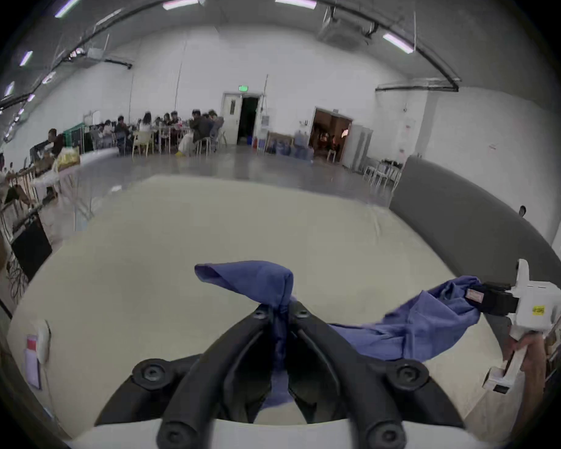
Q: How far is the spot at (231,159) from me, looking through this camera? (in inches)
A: Roughly 162.7 inches.
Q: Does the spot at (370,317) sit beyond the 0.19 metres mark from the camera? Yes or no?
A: yes
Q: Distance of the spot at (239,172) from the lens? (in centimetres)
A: 319.8 centimetres or so.
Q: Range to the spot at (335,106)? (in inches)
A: Looks like 220.1 inches.
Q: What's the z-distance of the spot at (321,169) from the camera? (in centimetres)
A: The camera is 507.8 centimetres from the spot at (321,169).
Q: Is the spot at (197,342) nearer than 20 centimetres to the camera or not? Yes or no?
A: no
